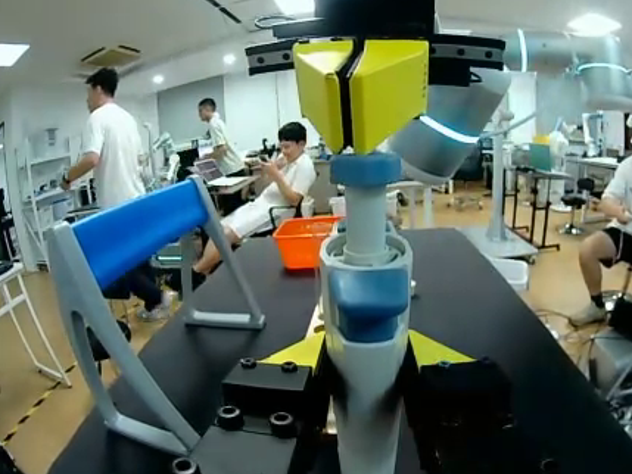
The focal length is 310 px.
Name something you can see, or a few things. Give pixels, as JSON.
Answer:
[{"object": "pipette", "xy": [363, 290]}]

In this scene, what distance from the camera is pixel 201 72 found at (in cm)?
478.4

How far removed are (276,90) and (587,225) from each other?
5.339m

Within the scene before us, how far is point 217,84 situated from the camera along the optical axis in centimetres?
532.9

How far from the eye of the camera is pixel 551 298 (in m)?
1.610

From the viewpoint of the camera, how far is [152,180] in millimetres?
2703

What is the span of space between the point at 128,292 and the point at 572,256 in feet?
10.622

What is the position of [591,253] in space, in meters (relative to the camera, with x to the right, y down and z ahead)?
(1.427, 0.120, 1.170)

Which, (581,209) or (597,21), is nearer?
(597,21)

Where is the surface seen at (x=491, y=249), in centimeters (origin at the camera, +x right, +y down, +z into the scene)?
(140.7, 12.0, 225.0)

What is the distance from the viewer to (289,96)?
5188mm

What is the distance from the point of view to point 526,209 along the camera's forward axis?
11.456ft

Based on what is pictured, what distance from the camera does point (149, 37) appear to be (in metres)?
2.825

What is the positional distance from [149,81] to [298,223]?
544.0cm

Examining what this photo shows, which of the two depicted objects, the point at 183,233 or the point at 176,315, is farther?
the point at 176,315

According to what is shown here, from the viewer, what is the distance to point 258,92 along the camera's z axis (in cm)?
527.5

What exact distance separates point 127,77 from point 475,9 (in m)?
4.998

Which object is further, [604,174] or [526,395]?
[604,174]
